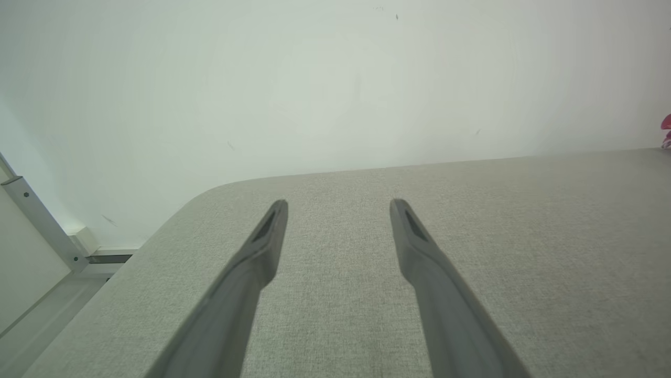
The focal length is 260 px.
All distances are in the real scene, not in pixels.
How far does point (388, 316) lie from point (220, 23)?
0.61m

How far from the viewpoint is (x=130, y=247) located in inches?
32.13

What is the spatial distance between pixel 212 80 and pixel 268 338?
562mm

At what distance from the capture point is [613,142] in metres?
0.58

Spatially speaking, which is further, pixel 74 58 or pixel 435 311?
pixel 74 58

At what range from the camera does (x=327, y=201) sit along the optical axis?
36.8 cm

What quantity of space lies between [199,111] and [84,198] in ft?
1.65

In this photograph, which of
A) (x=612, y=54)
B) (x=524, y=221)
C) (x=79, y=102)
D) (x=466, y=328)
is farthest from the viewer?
(x=79, y=102)

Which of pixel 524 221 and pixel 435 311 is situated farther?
pixel 524 221

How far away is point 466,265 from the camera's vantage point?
0.24 meters

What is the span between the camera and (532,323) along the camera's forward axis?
19.0 cm

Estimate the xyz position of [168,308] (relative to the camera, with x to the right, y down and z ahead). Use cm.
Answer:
(-16.7, 10.6, 24.7)

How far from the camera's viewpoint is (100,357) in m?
0.21

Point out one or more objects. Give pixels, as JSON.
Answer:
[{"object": "metal rail", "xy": [39, 223]}, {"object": "garment", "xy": [666, 132]}]

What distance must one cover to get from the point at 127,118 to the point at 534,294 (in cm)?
83.9

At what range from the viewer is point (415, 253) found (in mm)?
85

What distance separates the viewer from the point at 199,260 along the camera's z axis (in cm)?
30.1

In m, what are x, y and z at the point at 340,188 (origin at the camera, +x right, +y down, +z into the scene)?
(0.005, -0.019, 0.401)
